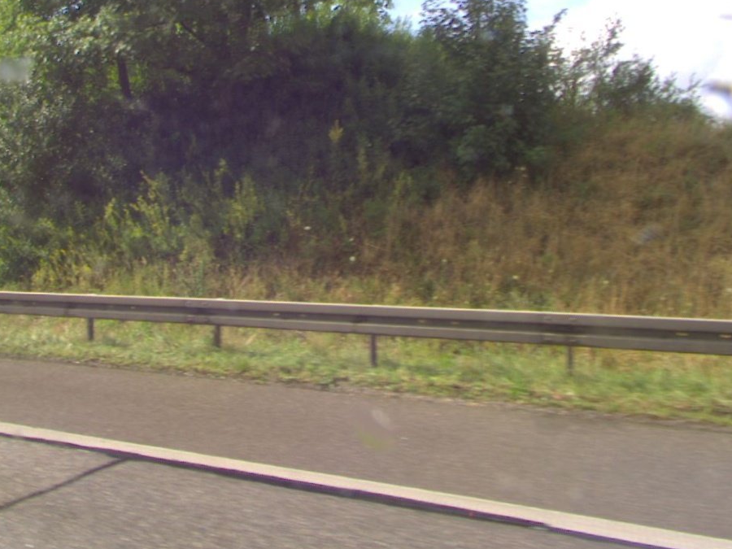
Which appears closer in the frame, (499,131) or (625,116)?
(499,131)

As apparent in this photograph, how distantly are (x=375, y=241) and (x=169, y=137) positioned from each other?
573cm

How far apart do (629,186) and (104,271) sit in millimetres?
9083

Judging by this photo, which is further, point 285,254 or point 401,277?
point 285,254

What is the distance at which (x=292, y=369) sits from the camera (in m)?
8.71

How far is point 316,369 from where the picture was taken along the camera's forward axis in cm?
867

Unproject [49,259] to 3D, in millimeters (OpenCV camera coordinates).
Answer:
(-6074, -255, 14615)

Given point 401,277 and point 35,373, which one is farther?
point 401,277

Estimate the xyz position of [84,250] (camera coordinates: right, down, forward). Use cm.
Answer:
(-532, -41, 1451)

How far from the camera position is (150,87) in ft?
58.5

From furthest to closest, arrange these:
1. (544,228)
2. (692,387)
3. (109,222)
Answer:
(109,222) → (544,228) → (692,387)

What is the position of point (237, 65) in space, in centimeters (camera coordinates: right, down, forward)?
(-259, -409, 1591)

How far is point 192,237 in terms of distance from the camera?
46.3ft

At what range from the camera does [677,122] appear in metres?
15.9

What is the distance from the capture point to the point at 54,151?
1577cm

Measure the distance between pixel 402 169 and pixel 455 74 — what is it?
6.15ft

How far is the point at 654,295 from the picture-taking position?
12.2 m

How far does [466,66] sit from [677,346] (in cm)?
770

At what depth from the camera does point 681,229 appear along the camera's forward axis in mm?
13273

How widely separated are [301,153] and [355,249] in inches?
117

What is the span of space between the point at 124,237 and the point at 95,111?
3.50 meters

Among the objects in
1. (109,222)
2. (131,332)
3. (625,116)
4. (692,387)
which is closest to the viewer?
(692,387)

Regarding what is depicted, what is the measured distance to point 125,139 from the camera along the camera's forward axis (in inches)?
642
